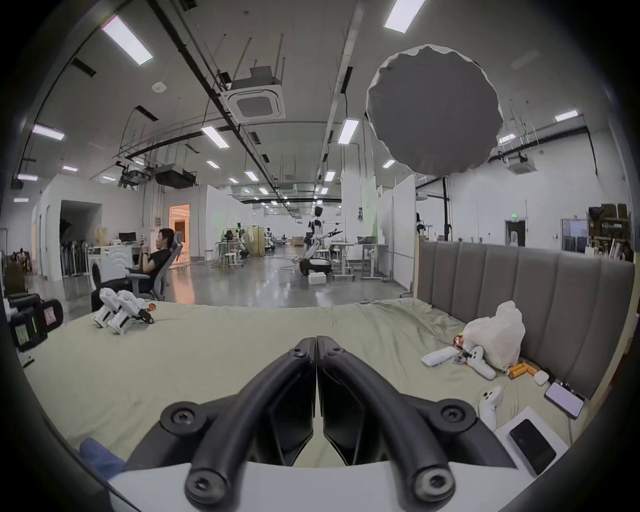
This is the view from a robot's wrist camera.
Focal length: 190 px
Prompt: Is point [342, 249] at a shallower depth than point [348, 175]? Write 1 for yes and 0 for no.
Response: 1

Prompt: Is point [222, 385] at a shallower depth than point [238, 363]? Write 1 for yes and 0 for no.
Response: 1

Prompt: Is point [300, 420] at a shallower depth than point [440, 173]? Write 1 for yes and 0 for no.
Response: 1

Prompt: What distance is point [258, 126] from the camera at, in cm?
Response: 517.5 cm

Prompt: Let me check the distance from point [300, 420] to point [348, 175]. In cm, please.
Response: 636.9 cm

Prompt: For the log: distance between point [440, 173] and point [222, 385], in cm?
Response: 145.0 cm

